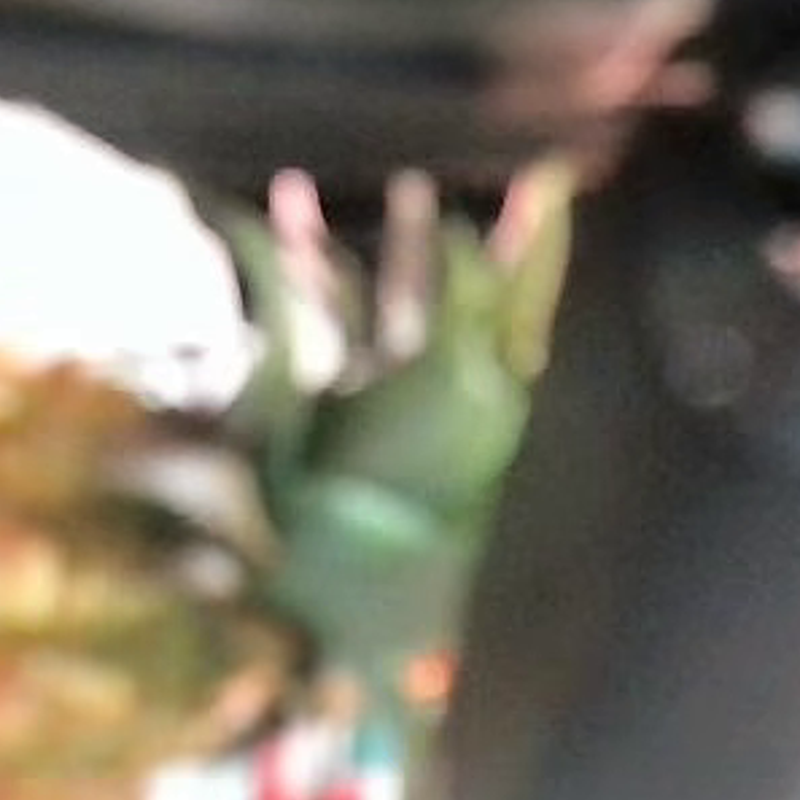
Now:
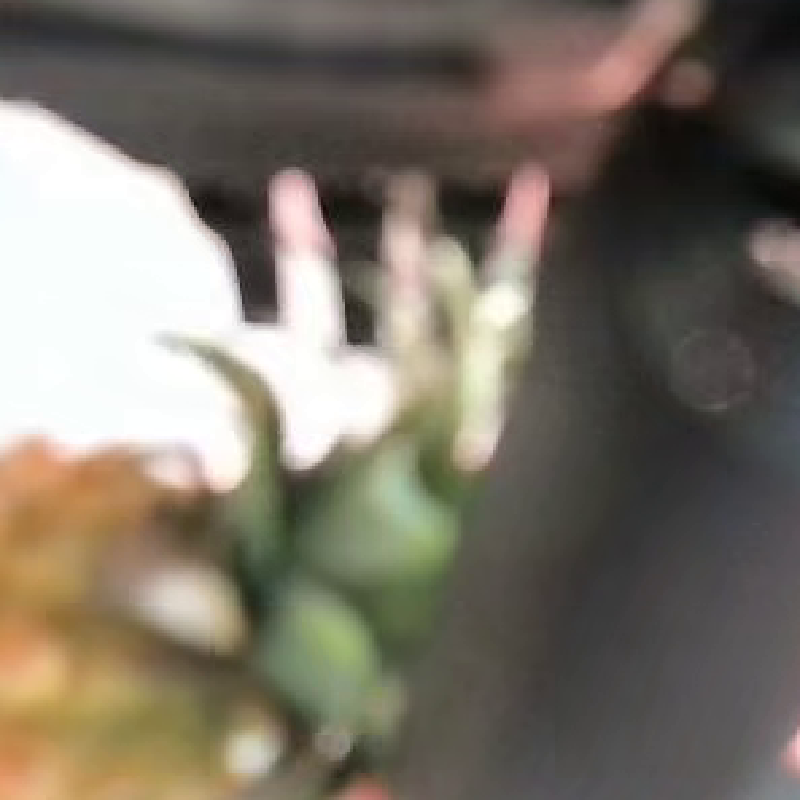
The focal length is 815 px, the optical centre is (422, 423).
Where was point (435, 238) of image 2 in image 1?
out of view
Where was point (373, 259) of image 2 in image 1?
moved
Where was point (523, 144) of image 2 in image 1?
on the gripper
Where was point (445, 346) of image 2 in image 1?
hidden
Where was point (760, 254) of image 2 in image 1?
on the gripper
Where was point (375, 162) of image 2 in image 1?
on the gripper
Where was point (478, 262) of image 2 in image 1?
hidden
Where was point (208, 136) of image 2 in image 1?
on the gripper
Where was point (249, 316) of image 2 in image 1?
on the gripper
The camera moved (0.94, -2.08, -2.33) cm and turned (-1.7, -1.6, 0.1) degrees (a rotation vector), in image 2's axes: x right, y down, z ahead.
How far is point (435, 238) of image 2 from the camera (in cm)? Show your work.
Same point in image 1: out of view, so can't triangulate
Estimated depth: about 11.2 cm
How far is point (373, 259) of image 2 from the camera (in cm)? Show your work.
Same point in image 1: it moved, so can't triangulate
Estimated depth: about 11.5 cm
